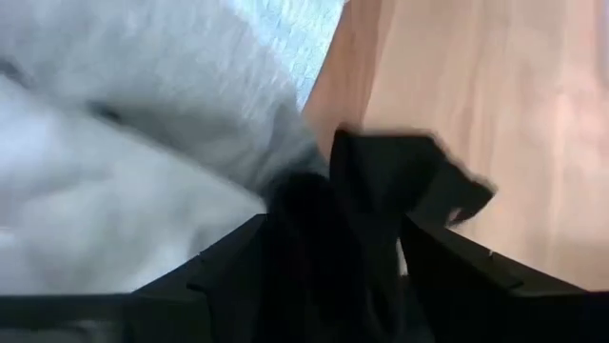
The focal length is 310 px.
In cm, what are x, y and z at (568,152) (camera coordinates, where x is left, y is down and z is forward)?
(-18.1, -1.3, 21.4)

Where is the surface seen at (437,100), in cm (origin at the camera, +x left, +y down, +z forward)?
(-8.4, -4.7, 20.3)

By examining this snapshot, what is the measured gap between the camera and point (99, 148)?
0.310 feet

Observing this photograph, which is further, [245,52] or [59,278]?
[245,52]

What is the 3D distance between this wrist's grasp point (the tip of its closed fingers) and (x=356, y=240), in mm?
37

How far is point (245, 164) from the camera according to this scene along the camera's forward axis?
12.7 cm

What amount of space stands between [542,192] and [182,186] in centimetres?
21.9

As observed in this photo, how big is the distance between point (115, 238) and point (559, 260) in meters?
0.238

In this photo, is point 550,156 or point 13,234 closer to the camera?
point 13,234

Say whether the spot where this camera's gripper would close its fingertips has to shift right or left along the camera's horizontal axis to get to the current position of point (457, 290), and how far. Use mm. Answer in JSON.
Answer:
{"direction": "right", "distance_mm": 24}

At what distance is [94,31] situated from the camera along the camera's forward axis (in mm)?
78

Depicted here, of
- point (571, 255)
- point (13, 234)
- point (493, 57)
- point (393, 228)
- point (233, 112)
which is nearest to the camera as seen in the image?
point (13, 234)

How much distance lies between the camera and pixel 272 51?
13.1cm

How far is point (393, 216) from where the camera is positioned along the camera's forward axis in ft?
0.500

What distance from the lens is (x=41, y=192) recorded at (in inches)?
3.35

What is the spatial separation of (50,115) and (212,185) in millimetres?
52

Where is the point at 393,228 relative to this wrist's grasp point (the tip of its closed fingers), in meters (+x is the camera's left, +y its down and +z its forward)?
(-0.030, 0.009, 0.042)

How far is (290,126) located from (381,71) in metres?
0.092

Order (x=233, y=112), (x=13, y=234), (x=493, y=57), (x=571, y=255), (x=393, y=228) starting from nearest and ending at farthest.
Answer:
(x=13, y=234) → (x=233, y=112) → (x=393, y=228) → (x=571, y=255) → (x=493, y=57)

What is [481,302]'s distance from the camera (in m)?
0.064

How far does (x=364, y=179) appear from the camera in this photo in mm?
153

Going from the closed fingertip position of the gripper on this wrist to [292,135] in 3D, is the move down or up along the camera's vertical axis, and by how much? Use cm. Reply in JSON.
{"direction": "up", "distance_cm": 3.5}

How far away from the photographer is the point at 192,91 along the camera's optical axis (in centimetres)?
10.1

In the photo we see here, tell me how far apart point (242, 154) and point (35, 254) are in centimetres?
6.9

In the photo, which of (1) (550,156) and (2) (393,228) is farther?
(1) (550,156)

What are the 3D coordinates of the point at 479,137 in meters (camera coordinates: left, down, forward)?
(-0.111, -0.022, 0.202)

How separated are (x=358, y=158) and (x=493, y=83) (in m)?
0.134
